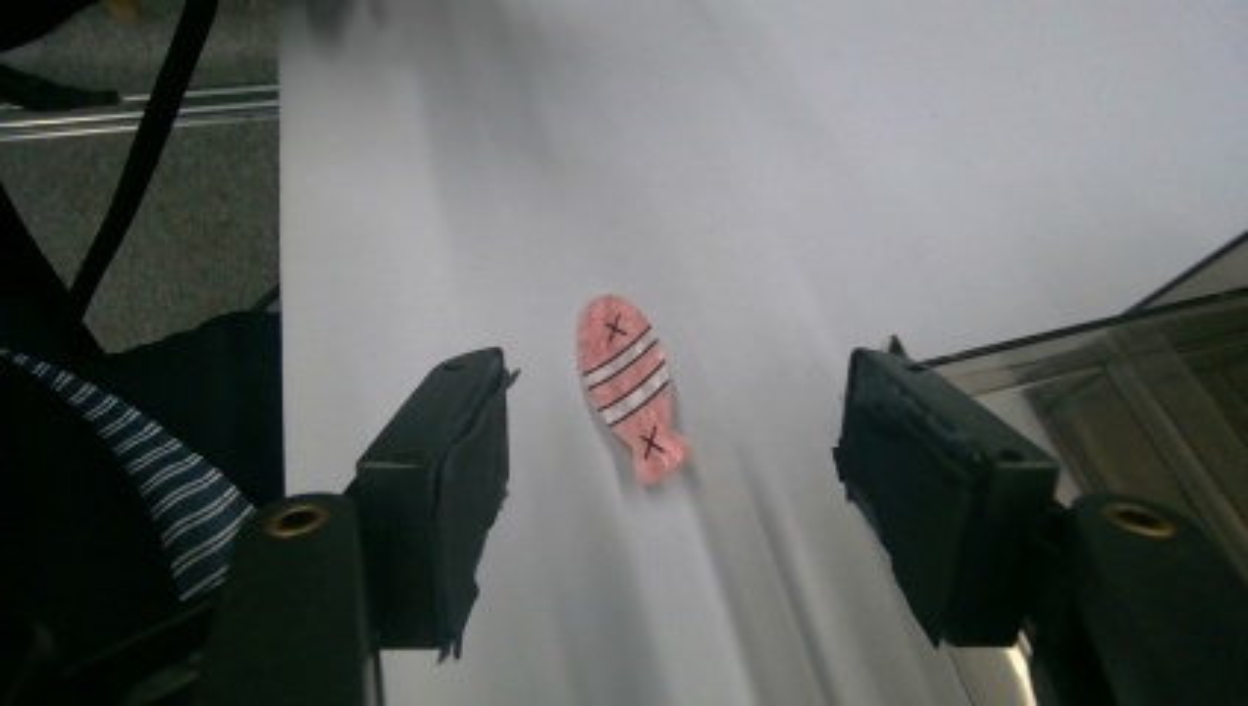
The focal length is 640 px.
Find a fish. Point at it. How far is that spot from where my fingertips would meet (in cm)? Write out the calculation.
Where the fingertips would meet: pixel (673, 390), depth ≈ 11.2 cm
Fish: pixel (631, 383), depth ≈ 16.8 cm
Forward = object depth − fingertip depth = 16.8 − 11.2 = 5.6 cm
Right of the fingertips ≈ -0.7 cm
Down from the fingertips ≈ 0.2 cm
Straight-line distance = √(forward² + right² + down²) = √(5.6² + (-0.7)² + 0.2²) = 5.6 cm
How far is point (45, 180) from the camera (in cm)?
96.5
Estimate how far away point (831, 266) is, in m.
0.205
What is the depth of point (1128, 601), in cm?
5.2
